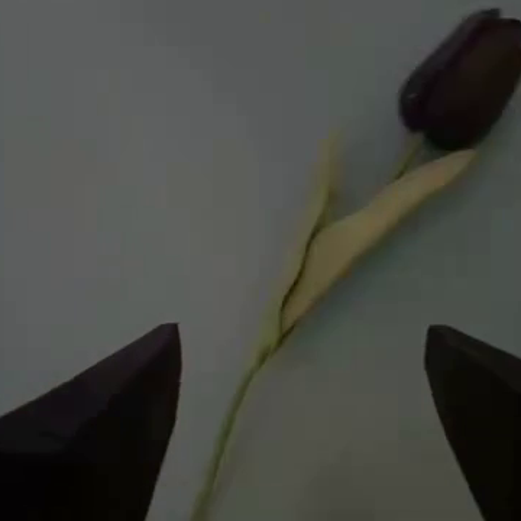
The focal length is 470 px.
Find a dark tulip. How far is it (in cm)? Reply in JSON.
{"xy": [465, 75], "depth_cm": 15.4}
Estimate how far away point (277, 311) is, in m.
0.18
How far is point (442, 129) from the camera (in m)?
0.16
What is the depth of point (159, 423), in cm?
9.0
